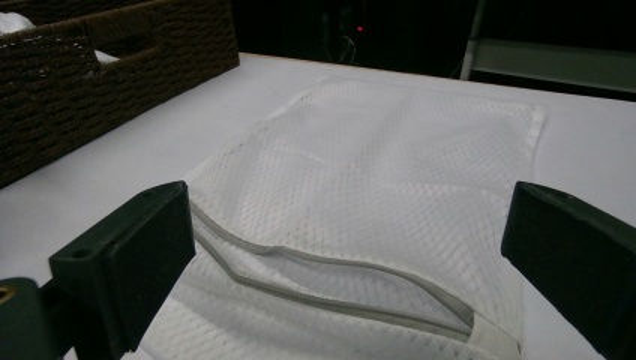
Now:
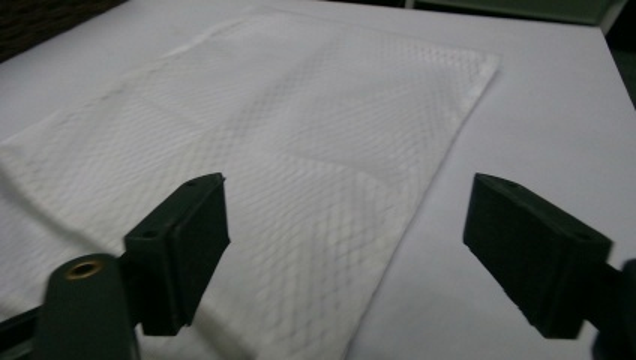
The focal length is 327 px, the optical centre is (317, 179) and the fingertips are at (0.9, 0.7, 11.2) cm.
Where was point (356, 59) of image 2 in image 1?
[426, 113]
